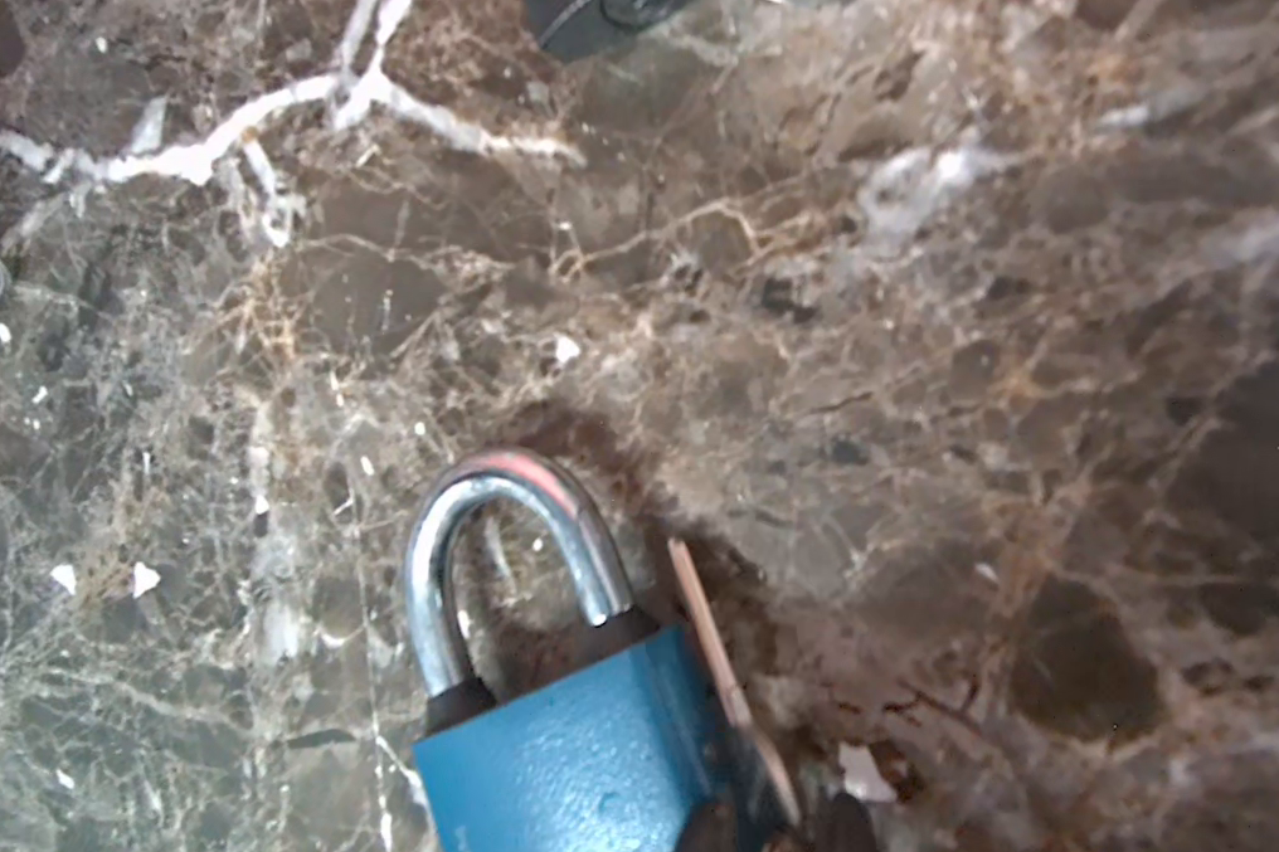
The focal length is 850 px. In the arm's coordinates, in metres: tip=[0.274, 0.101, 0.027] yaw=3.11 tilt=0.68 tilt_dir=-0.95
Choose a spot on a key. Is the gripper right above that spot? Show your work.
Key: at (726, 673)
Spot straight below the gripper: (811, 782)
Offset right in the image ≈ -0.011 m
Offset up in the image ≈ 0.013 m
Image right, in the arm's axes = (cos(yaw), sin(yaw)) = (cos(3.11), sin(3.11)) = (-1.000, 0.032)
Image up, in the arm's axes = (-sin(yaw), cos(yaw)) = (-0.032, -1.000)
Move = offset right × image right + offset up × image up = -0.011 × (-1.000, 0.032) + 0.013 × (-0.032, -1.000) = (0.011, -0.013) m
Goal = tip + move = (0.274, 0.101) + (0.011, -0.013) = (0.285, 0.088) m
Length of the move = √(0.011² + (-0.013)²) = 0.017 m
Lined up (within 0.02 m)? 0.017 < 0.02, so yes
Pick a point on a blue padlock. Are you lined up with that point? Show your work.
Blue padlock: at (563, 831)
Spot straight below the gripper: (811, 782)
Offset right in the image ≈ -0.028 m
Offset up in the image ≈ -0.005 m
Image right, in the arm's axes = (cos(yaw), sin(yaw)) = (cos(3.11), sin(3.11)) = (-1.000, 0.032)
Image up, in the arm's axes = (-sin(yaw), cos(yaw)) = (-0.032, -1.000)
Move = offset right × image right + offset up × image up = -0.028 × (-1.000, 0.032) + (-0.005) × (-0.032, -1.000) = (0.028, 0.004) m
Goal = tip + move = (0.274, 0.101) + (0.028, 0.004) = (0.302, 0.105) m
Length of the move = √(0.028² + 0.004²) = 0.028 m
Lined up (within 0.02 m)? 0.028 ≥ 0.02, so no
